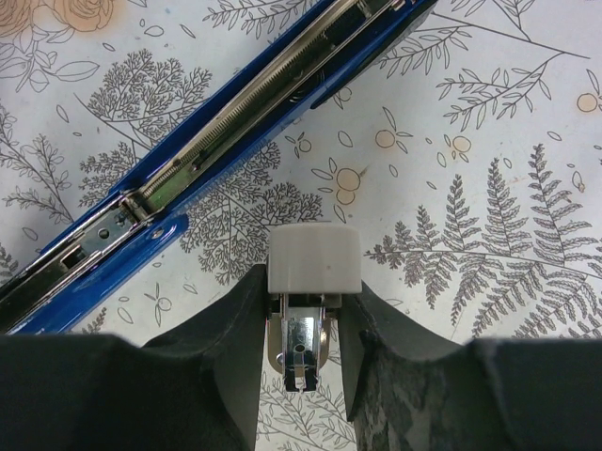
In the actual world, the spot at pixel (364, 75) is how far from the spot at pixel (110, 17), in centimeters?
Around 11.6 cm, point to point.

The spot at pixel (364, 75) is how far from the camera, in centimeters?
It's 16.1 cm away.

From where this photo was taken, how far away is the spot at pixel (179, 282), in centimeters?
Looks like 17.4 cm.

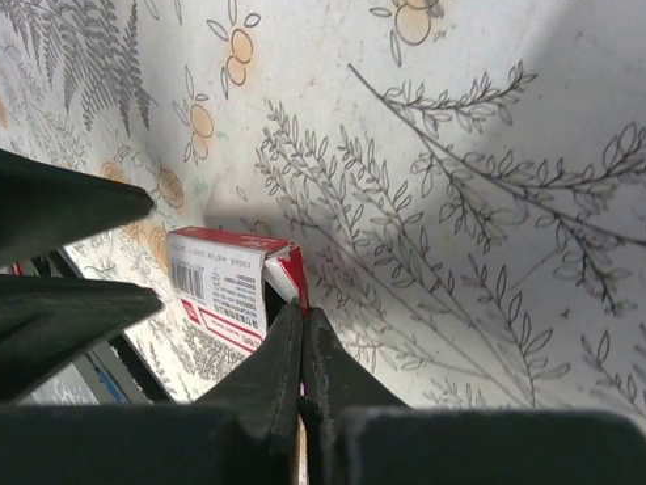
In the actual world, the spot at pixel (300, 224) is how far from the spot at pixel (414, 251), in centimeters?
Around 4.2 cm, point to point.

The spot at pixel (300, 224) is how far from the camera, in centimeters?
It's 15.6 cm away.

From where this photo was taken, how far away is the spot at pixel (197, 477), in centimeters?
Looks like 3.1 cm.

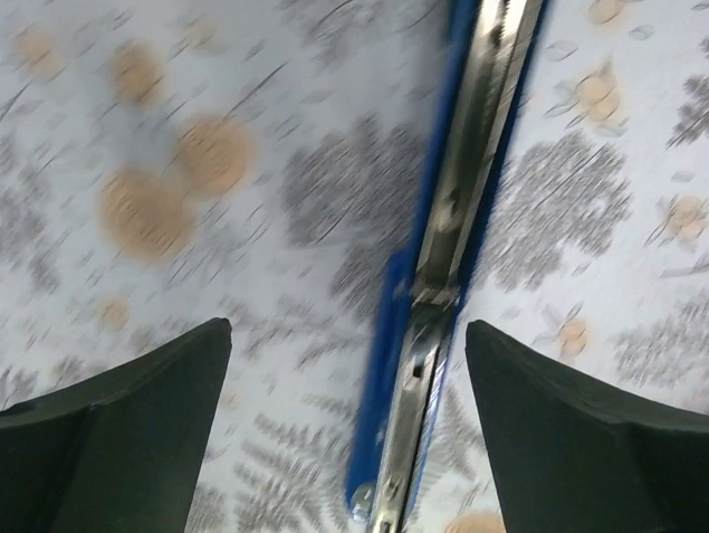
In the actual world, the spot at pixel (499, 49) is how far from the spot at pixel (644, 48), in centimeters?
Around 6.6 cm, point to point.

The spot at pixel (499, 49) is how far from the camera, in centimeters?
It's 11.4 cm away.

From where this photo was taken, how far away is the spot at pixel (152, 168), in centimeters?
Looks like 17.2 cm.

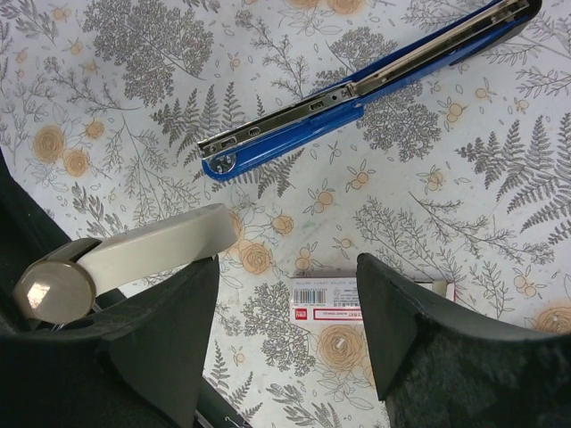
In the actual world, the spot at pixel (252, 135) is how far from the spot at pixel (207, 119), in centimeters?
Around 7.2 cm, point to point.

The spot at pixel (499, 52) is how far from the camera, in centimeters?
It's 28.9 cm away.

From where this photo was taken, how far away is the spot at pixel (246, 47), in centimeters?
Looks like 33.0 cm.

